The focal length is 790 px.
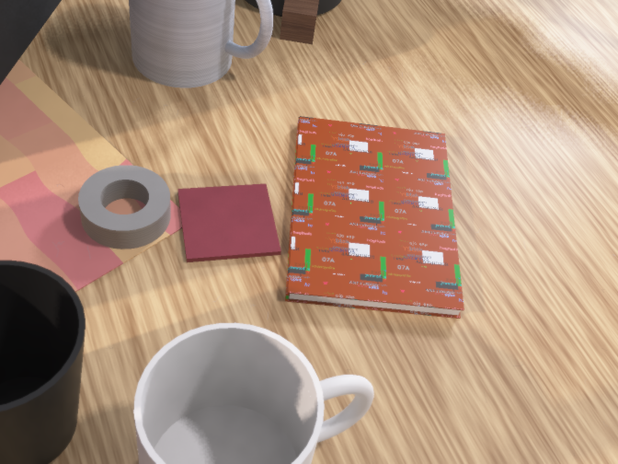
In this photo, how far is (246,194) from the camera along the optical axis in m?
0.57

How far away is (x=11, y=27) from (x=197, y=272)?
0.26 meters

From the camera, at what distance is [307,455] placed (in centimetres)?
35.9

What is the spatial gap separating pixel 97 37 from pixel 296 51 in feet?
0.56

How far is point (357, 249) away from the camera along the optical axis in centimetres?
54.0

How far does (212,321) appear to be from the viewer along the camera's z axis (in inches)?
19.72

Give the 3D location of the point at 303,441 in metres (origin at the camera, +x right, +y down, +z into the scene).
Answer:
(-0.003, 0.112, 0.423)

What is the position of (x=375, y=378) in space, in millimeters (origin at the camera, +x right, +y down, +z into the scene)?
(41, 91, 488)

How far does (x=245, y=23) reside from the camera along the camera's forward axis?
0.71 metres

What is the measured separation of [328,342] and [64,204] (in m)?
0.21

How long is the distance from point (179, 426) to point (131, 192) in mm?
180

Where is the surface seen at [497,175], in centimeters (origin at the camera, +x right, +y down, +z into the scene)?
(15.0, -4.5, 62.1)

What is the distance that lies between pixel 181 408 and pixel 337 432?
0.290ft

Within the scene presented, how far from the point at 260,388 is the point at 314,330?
77 mm

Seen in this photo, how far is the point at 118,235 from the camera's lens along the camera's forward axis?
1.697 ft

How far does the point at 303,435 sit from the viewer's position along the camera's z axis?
419mm

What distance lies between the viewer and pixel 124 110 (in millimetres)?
617

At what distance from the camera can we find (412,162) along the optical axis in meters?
0.60

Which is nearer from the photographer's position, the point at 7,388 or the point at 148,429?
the point at 148,429
